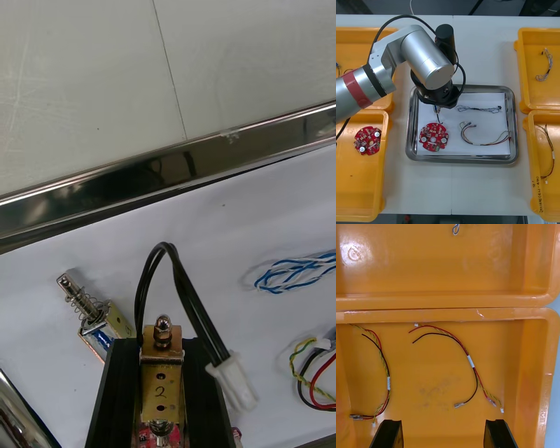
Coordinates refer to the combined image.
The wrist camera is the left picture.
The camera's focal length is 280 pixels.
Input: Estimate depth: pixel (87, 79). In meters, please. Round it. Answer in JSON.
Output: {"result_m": 0.10}
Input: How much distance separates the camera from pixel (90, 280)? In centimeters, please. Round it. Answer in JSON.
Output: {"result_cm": 12}
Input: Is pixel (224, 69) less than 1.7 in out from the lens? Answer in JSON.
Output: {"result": false}
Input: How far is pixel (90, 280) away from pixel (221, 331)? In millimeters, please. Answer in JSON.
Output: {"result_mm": 74}
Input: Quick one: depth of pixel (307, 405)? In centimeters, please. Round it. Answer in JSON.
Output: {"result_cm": 17}
